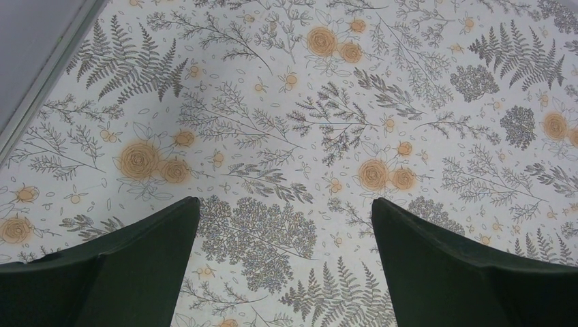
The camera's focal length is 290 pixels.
### Less than 60 centimeters between the lens and the spot at pixel [396, 198]? (yes/no)
Yes

### I'd like the distance from the camera to the spot at pixel [468, 64].
Roughly 40.6 centimeters

### What's the z-distance of the spot at pixel [99, 289] from the camera?
Roughly 7.2 centimeters

### I want to know how far the spot at pixel [264, 125] is from the camera.
Roughly 35.5 centimeters

### distance from camera to the spot at pixel [494, 246]?
Roughly 38.9 centimeters

### Camera-to-spot at pixel [159, 38] range?
Roughly 34.5 centimeters

